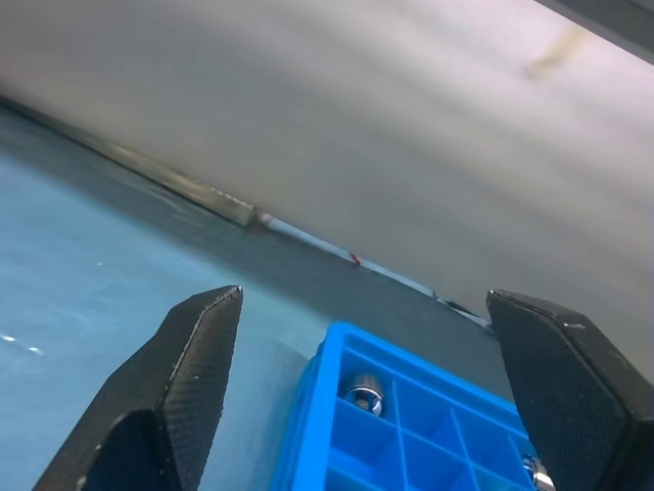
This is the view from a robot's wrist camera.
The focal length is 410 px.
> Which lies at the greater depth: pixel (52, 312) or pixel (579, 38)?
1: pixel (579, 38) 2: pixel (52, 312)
1
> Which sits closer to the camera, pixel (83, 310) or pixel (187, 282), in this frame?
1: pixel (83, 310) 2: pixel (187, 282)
1
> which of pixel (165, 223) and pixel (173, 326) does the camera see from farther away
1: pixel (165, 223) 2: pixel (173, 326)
1
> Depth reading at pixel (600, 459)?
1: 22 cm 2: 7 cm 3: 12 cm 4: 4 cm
2
